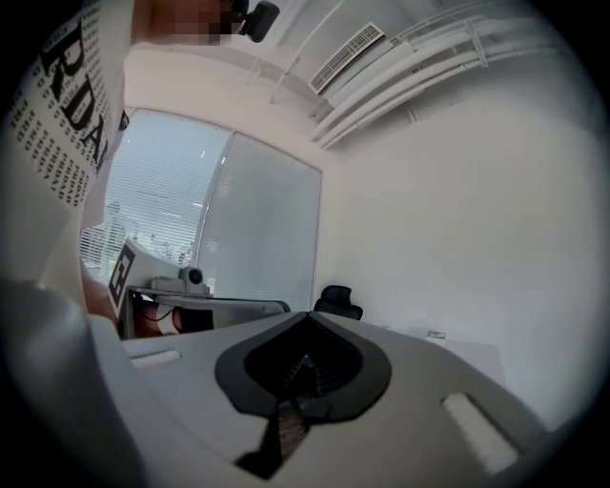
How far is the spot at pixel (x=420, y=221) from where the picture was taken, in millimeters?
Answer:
I'd estimate 1087 mm.
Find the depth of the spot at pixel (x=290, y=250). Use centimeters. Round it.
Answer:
Maybe 158 cm.
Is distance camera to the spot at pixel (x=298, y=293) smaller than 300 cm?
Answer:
Yes
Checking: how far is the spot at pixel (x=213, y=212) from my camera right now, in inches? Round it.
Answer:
It's roughly 47 in from the lens.
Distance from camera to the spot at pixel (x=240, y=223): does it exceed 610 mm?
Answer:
Yes
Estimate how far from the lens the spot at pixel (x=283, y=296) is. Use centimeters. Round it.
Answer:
Depth: 149 cm.
